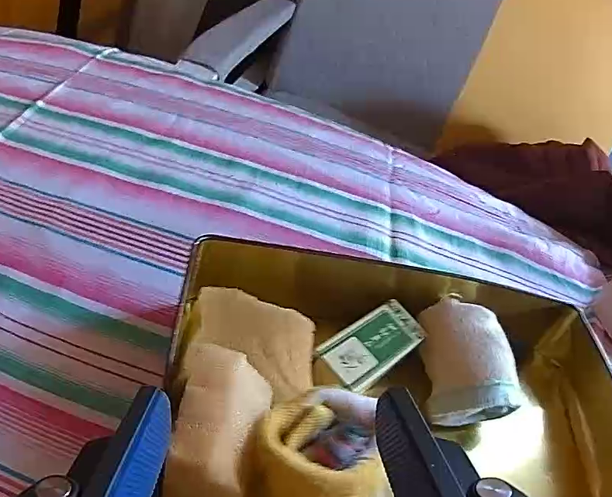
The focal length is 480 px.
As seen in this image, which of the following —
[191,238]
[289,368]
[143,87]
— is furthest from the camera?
[143,87]

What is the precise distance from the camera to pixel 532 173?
674 mm

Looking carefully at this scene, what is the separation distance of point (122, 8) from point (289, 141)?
96.9 cm

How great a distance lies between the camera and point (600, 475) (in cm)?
24.7

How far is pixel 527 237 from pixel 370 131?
548 millimetres

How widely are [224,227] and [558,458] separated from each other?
0.277 metres

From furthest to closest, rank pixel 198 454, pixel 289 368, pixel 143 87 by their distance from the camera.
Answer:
pixel 143 87
pixel 289 368
pixel 198 454

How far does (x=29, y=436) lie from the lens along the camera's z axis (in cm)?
17.9

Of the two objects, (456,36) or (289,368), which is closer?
(289,368)

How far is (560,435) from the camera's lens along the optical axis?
0.275 metres

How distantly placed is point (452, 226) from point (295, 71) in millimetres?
647

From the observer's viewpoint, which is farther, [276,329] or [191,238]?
[191,238]

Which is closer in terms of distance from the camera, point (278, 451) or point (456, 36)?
point (278, 451)

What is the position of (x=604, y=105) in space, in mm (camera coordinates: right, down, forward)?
(647, -313, 853)

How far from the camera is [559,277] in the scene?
0.424 metres

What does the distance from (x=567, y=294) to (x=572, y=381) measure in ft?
0.440

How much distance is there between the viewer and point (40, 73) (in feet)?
1.308

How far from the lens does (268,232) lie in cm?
33.3

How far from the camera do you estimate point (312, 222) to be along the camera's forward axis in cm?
35.6

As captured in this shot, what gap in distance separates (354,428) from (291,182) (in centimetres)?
24.7

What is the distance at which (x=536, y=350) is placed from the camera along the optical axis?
0.324 metres

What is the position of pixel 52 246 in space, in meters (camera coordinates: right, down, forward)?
(-0.153, -0.002, 0.261)

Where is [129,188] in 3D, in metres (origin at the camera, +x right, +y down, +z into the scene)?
(-0.124, -0.043, 0.320)
